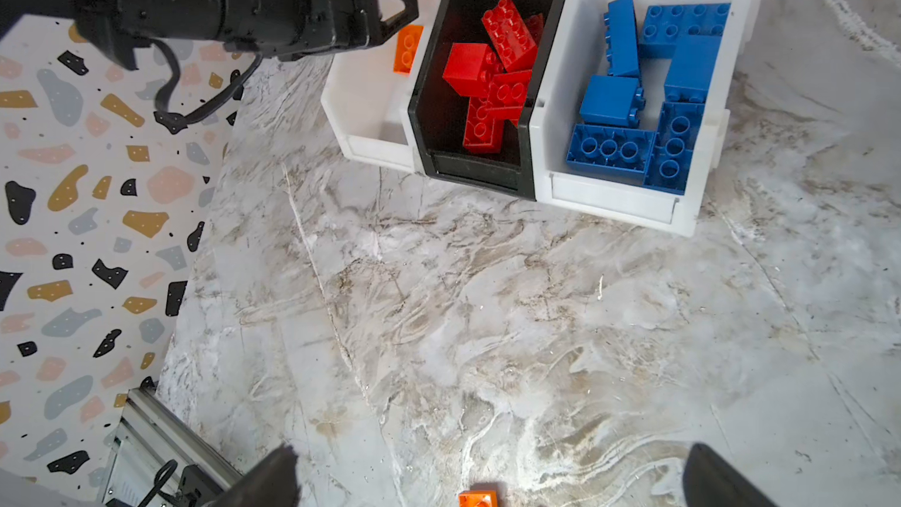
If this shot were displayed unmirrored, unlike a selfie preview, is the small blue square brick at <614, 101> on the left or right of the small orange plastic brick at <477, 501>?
right
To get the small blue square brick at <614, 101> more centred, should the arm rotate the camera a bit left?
no
